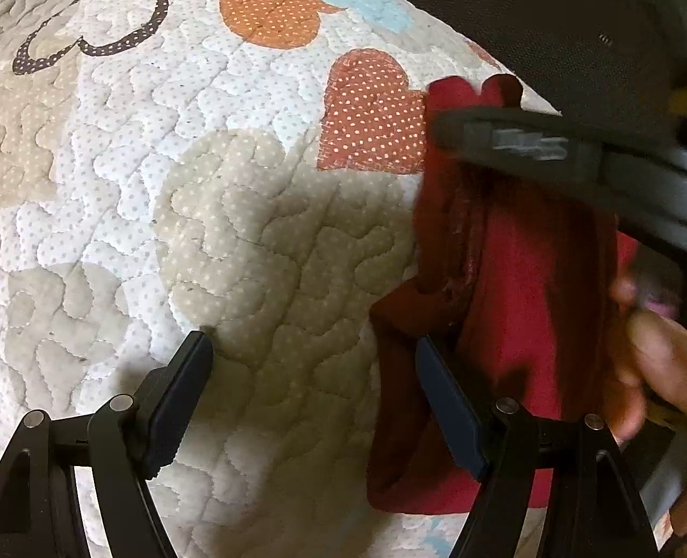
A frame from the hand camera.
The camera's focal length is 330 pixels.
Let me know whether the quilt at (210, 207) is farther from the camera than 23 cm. nope
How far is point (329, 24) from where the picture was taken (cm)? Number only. 17.1
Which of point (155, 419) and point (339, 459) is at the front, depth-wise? point (155, 419)
